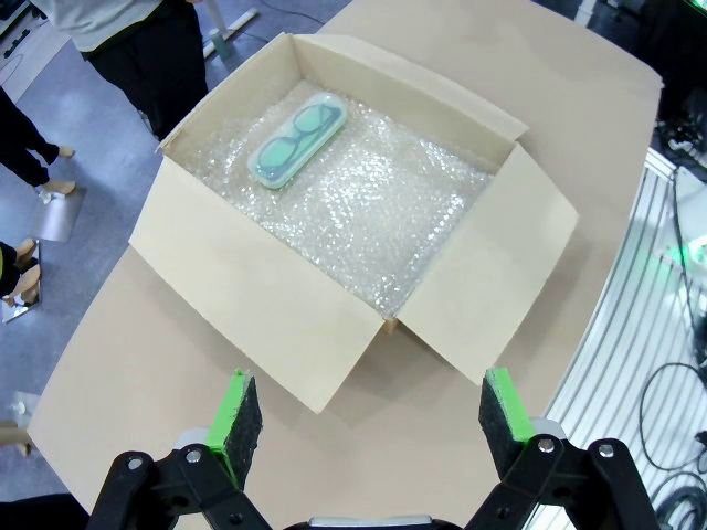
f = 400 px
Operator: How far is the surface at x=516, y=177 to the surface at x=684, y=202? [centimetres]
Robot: 56.8
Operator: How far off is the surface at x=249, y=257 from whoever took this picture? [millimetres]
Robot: 418
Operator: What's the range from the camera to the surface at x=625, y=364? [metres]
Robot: 0.566
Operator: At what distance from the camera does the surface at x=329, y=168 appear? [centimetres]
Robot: 53.0
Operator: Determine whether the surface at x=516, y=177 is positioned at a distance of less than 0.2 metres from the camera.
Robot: No.
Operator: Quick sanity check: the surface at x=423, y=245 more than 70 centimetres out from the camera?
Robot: No.
